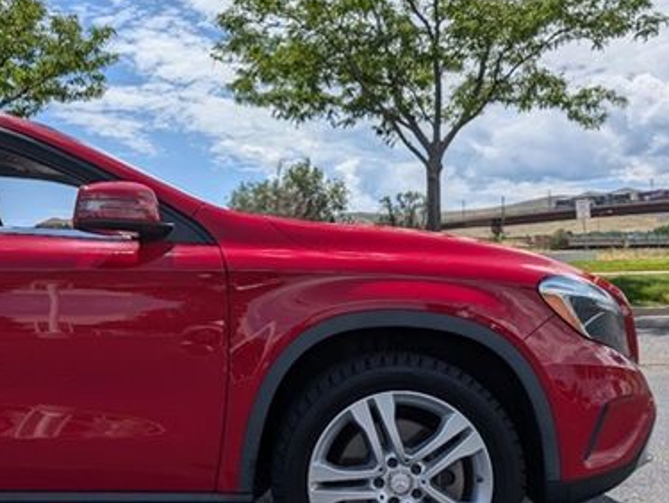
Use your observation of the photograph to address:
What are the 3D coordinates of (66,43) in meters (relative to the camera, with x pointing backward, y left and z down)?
(-17.05, 5.31, -4.10)

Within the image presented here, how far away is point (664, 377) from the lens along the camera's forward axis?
24.3ft

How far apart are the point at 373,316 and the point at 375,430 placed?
380 mm

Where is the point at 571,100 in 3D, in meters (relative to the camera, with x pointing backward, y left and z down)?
(-15.55, -4.11, -2.60)

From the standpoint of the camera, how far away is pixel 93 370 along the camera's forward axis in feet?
8.79

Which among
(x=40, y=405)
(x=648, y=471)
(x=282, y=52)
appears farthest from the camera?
(x=282, y=52)

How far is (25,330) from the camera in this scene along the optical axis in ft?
8.68

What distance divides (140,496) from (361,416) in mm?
773

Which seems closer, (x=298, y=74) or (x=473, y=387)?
(x=473, y=387)

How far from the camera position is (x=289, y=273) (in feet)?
9.30

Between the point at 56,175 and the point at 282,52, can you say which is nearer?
the point at 56,175

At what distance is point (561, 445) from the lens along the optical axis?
115 inches

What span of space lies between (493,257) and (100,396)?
56.5 inches

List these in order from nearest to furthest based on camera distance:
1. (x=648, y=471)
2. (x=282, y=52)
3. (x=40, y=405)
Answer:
1. (x=40, y=405)
2. (x=648, y=471)
3. (x=282, y=52)

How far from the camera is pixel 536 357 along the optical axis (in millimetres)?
2918

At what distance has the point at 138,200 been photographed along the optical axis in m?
2.70

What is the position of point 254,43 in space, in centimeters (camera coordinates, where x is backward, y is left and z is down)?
(-1490, 138, -353)

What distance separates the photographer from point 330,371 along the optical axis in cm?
288

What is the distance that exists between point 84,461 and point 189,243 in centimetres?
79

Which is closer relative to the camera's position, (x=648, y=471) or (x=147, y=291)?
(x=147, y=291)

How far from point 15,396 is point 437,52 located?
12.6 meters

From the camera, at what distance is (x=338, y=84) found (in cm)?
1512

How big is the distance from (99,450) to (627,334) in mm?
1945
